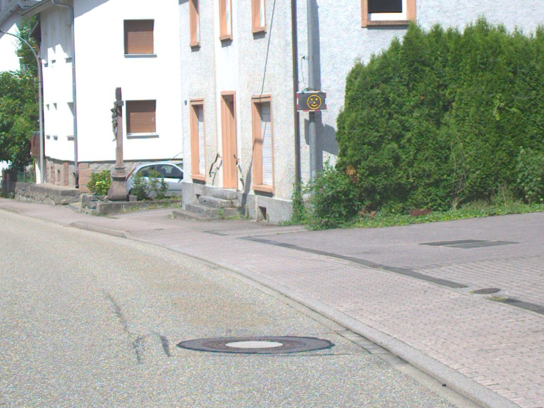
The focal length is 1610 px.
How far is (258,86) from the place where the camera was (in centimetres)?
3895

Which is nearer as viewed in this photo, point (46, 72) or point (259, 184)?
point (259, 184)

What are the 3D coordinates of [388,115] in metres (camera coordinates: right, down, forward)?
(2.19, -1.66, 30.52)

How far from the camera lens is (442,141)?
30.9 meters

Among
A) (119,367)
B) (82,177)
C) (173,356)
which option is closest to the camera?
(119,367)

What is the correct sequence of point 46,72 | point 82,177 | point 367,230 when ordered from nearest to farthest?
point 367,230
point 82,177
point 46,72

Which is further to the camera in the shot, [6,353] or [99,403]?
[6,353]

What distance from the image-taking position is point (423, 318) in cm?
1446

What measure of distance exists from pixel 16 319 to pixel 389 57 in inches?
687

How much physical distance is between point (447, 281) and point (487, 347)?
543cm

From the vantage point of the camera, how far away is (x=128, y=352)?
12.8m

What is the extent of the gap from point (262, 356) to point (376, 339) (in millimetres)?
1531

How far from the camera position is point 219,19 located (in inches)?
1680

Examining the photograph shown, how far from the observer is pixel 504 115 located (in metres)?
31.0

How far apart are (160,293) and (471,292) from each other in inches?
146

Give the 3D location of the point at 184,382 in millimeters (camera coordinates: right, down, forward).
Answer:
(-595, 1210, 11043)

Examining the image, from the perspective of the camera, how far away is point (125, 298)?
1759 cm

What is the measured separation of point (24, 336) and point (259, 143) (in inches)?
1002

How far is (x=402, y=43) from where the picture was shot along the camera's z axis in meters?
35.6

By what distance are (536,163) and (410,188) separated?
2.46m

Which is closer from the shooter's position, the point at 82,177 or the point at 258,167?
the point at 258,167

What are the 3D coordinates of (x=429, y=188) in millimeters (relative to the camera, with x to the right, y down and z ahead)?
(3010, -288, 31041)

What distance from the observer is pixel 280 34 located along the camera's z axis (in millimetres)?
36665
